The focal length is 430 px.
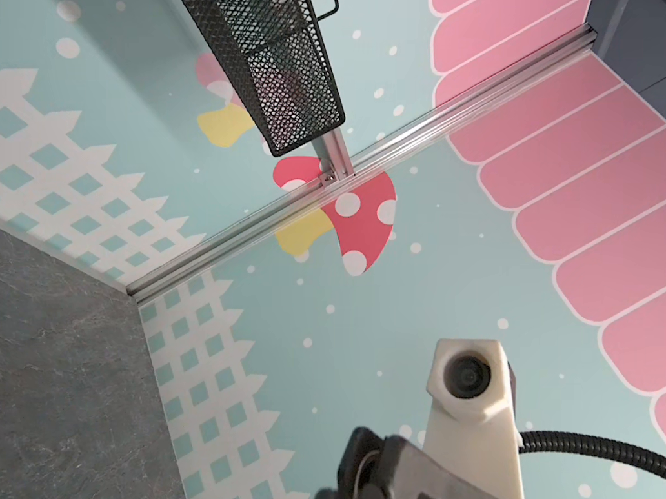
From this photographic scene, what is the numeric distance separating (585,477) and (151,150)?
70.8 cm

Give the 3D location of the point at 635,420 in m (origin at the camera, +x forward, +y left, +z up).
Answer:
(0.565, -0.406, -0.216)

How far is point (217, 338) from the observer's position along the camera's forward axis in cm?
75.3

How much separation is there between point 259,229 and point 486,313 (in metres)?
0.416

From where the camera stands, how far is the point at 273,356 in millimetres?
718

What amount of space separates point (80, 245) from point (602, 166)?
2.772 ft

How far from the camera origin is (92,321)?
2.006 ft

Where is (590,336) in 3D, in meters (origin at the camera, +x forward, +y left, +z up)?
(0.618, -0.375, -0.120)

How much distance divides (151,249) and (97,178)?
0.180 m

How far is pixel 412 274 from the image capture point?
2.355 feet

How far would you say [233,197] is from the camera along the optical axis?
752 millimetres

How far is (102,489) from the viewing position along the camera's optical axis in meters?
0.476

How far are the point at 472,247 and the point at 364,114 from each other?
0.902 ft

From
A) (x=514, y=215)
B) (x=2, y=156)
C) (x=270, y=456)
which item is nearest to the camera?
(x=2, y=156)

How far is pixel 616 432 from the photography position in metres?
0.564

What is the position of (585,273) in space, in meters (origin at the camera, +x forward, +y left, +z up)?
(0.655, -0.386, -0.036)

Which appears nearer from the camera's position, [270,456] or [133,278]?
[270,456]

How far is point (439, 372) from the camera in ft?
0.648

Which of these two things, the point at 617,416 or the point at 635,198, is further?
the point at 635,198

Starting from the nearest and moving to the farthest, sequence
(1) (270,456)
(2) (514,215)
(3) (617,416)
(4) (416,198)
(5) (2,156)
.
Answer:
(5) (2,156) < (3) (617,416) < (1) (270,456) < (2) (514,215) < (4) (416,198)

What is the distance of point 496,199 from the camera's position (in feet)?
2.411

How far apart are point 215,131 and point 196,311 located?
1.028 feet

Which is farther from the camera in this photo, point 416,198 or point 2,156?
point 416,198
